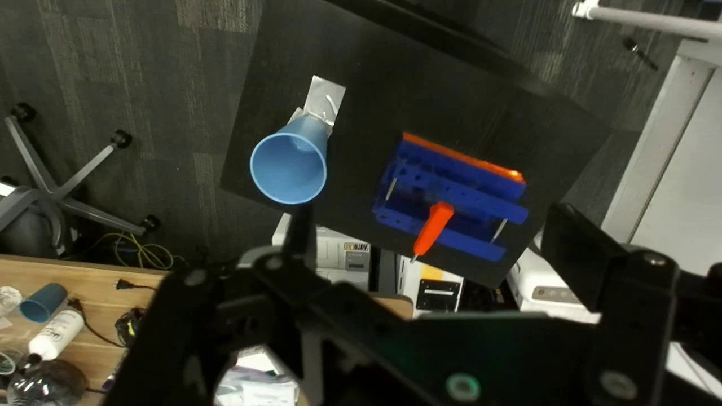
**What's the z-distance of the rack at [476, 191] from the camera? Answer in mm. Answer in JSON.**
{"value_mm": 538}

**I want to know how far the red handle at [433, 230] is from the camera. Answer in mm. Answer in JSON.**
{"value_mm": 533}

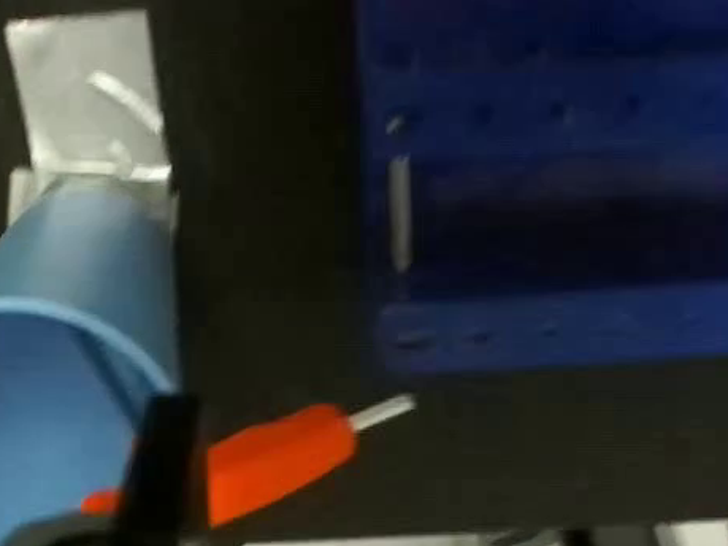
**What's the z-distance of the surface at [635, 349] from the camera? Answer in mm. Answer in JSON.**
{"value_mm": 378}

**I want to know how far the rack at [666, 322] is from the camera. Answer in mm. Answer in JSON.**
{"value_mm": 375}

